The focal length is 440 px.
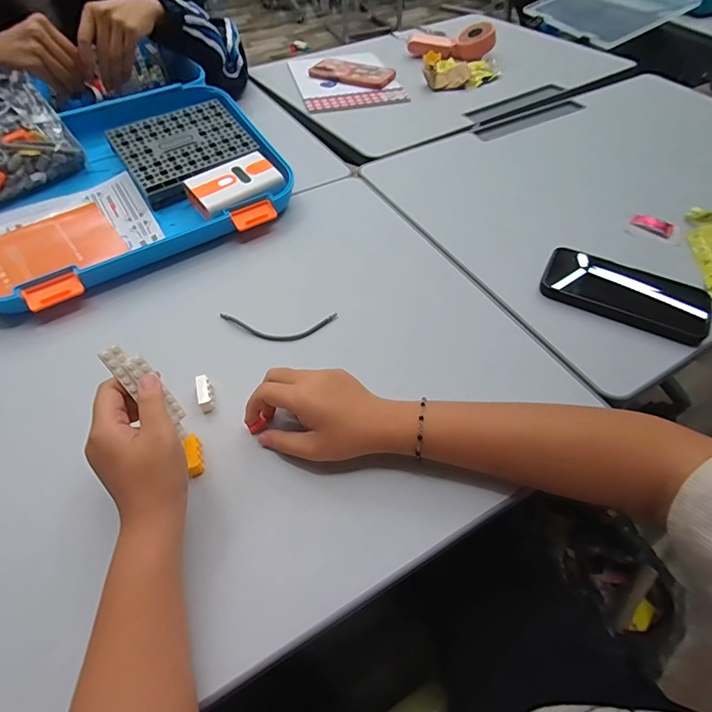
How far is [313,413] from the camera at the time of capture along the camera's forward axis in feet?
1.159

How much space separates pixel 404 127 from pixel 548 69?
48.8 cm

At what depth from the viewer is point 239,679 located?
0.290 m

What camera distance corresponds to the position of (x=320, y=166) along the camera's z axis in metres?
0.701

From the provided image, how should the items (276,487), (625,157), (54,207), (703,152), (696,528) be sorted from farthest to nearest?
(625,157) > (703,152) > (54,207) > (276,487) > (696,528)

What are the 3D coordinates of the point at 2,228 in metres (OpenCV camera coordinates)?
(-0.430, -0.155, 0.531)

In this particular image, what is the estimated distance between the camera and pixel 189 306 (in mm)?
545

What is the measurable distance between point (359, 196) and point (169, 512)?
1.557 ft

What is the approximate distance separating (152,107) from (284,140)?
0.691ft

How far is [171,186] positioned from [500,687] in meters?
0.704

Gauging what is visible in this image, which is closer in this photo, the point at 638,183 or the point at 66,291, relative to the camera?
the point at 66,291

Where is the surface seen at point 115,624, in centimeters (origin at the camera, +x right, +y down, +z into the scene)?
(-14.6, 16.4, 26.6)

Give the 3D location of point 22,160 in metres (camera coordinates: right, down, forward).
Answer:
(-0.411, -0.241, 0.537)

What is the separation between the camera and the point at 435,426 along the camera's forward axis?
13.79 inches

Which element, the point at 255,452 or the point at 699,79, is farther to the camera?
the point at 699,79

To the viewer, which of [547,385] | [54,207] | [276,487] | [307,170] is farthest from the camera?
[307,170]

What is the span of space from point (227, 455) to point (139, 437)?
0.090m

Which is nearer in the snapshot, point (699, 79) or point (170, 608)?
point (170, 608)

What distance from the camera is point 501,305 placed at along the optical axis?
1.610 feet

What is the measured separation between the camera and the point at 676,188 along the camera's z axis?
108.9cm

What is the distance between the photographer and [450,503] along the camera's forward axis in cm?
37.1

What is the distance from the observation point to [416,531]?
36.6cm

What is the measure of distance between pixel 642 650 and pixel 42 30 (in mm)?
1239
